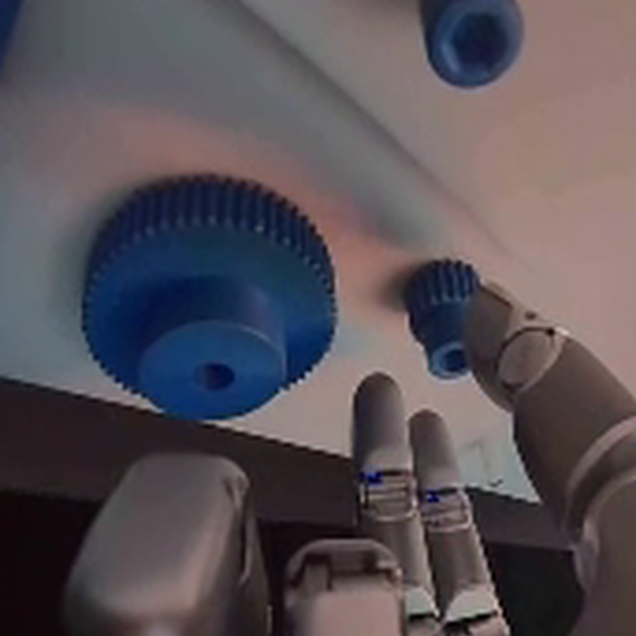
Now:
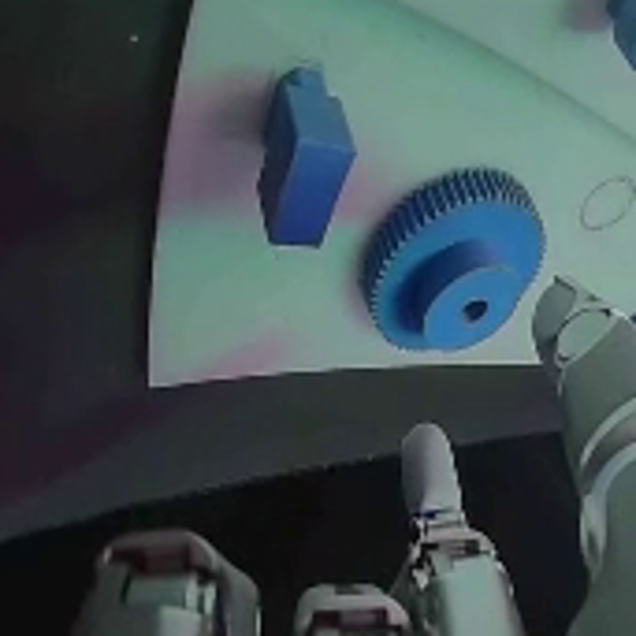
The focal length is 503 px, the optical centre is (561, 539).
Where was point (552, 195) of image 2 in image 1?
[348, 253]
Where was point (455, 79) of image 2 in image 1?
[212, 41]
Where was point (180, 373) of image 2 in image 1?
out of view
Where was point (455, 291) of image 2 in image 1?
[185, 341]
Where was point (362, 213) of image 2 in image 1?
[86, 200]
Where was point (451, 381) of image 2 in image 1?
[237, 443]
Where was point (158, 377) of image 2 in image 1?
out of view
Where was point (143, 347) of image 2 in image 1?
out of view
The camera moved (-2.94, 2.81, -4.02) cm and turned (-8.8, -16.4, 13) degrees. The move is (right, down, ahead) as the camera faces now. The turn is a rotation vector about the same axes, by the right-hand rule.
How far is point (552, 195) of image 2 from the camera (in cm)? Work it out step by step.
Match in image 1: (348, 253)
Lens distortion: too large to triangulate
Estimated depth ~ 15.5 cm
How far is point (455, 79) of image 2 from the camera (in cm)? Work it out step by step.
Match in image 1: (212, 41)
Lens distortion: too large to triangulate
Estimated depth ~ 10.2 cm
